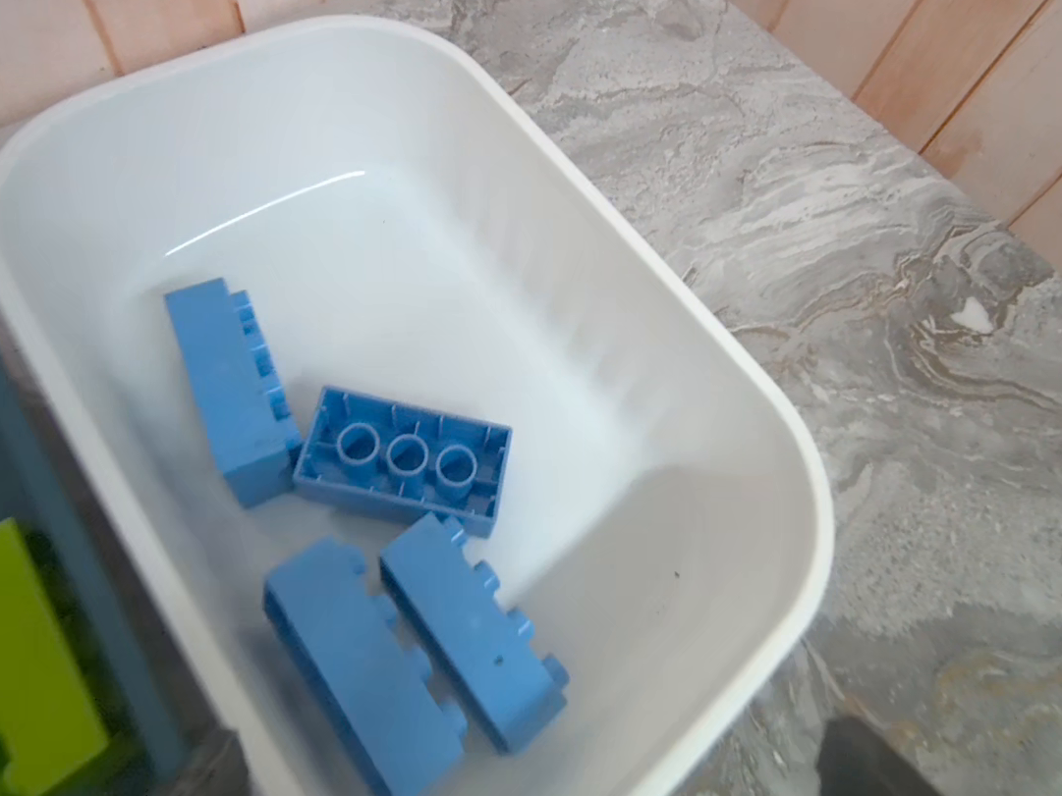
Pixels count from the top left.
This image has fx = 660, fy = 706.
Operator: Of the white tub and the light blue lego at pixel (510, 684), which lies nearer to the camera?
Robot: The light blue lego
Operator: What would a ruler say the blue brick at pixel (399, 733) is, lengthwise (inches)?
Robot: 2.5 inches
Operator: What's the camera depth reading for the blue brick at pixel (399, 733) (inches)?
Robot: 6.3 inches
